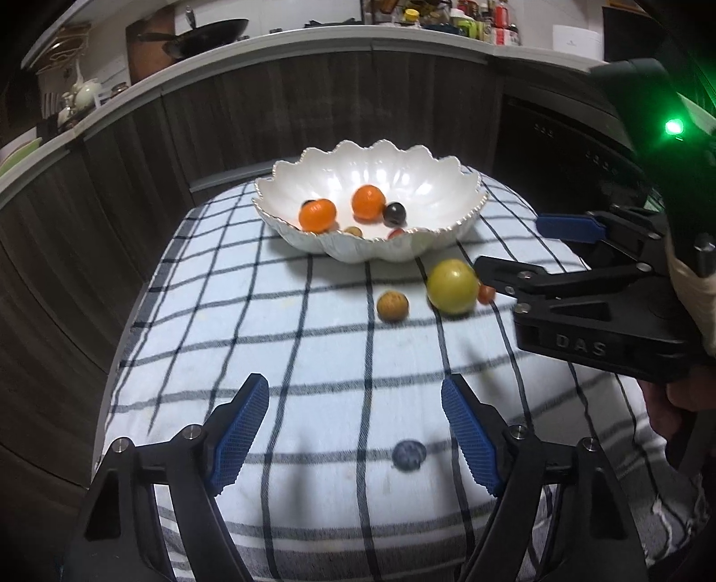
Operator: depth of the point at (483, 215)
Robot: It's 353 mm away.
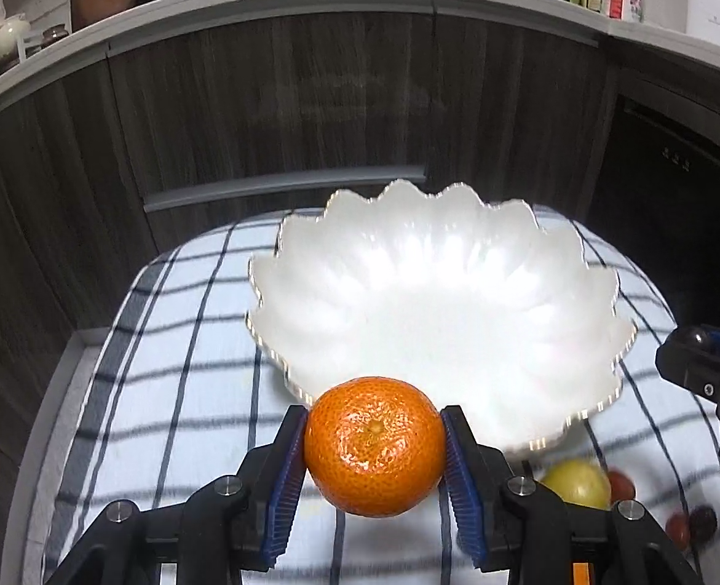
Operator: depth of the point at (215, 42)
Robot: It's 513 mm away.
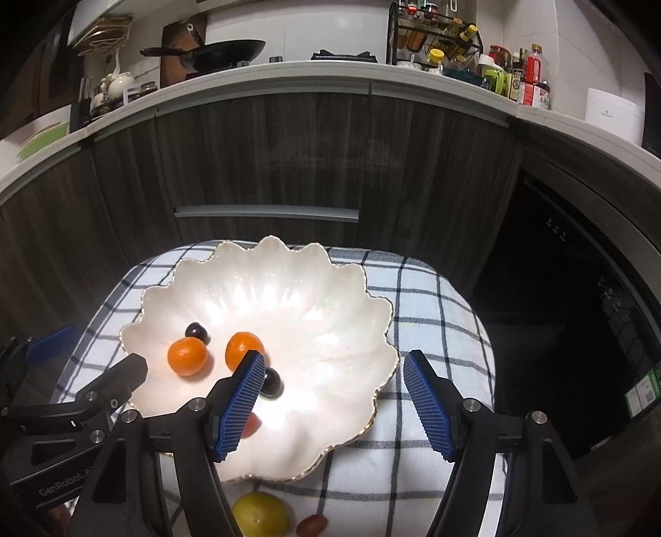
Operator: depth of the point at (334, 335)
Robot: It's 286 mm away.
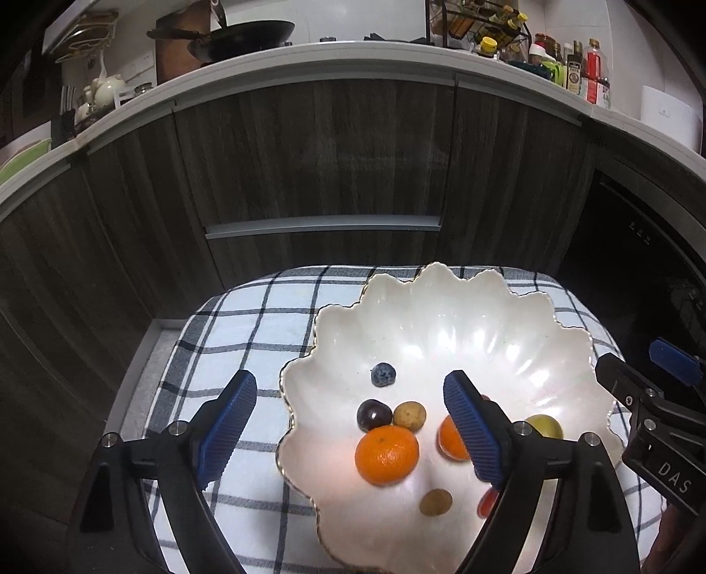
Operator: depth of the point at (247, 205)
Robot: It's 569 mm away.
